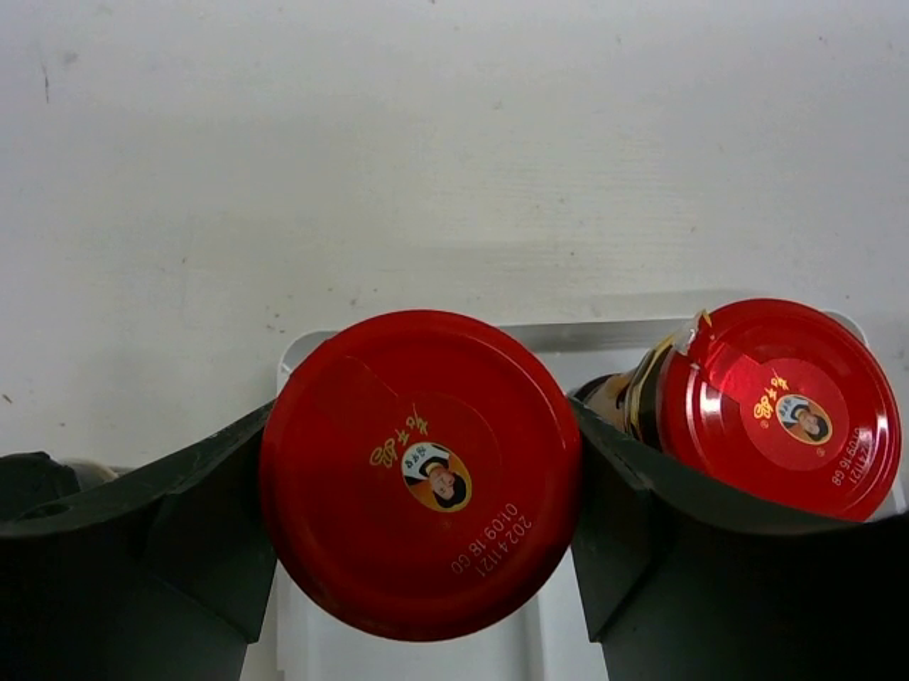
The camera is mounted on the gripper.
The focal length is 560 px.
> Edge to edge, how wide is the red lid at (x=421, y=464) in millimeters?
63
> What distance separates the red lid at (x=421, y=464) from the tray at (x=541, y=644) in millimeters?
186
> Please compare the red lid at (x=421, y=464) and the tray and say which is nearer to the camera.
red lid
